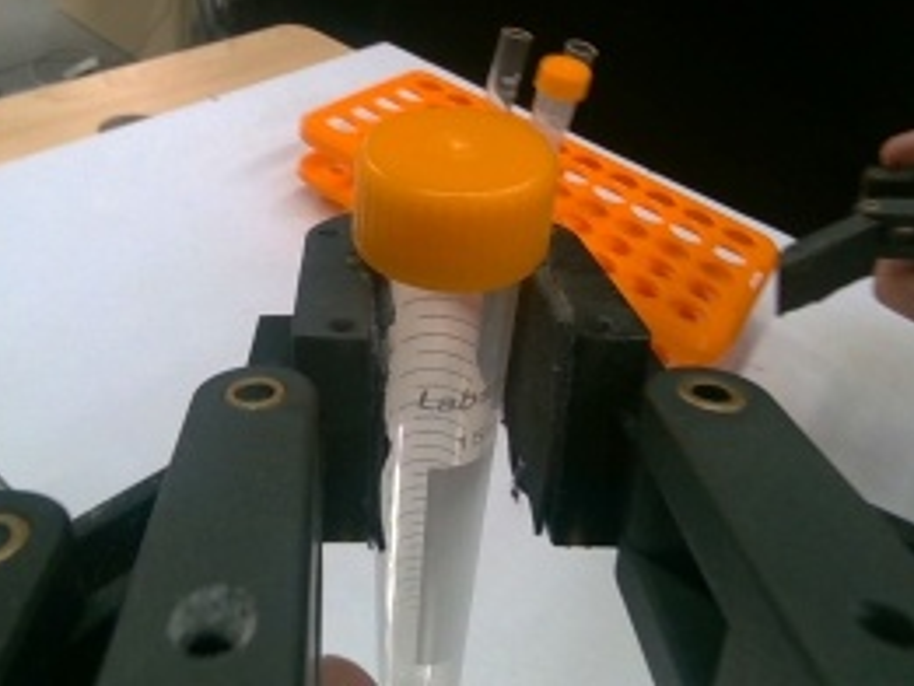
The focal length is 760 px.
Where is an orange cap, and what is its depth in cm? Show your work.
Pixel: (453, 222)
Opposite edges: (355, 197), (555, 197)
Apparent size = 555 − 355 = 200 px
Real size ≈ 2.3 cm
Distance = focal length × real size ÷ apparent size = 760 × 2.3 ÷ 200 = 8.7 cm
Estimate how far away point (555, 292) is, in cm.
8.7
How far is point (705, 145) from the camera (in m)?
1.066
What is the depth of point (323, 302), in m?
0.087
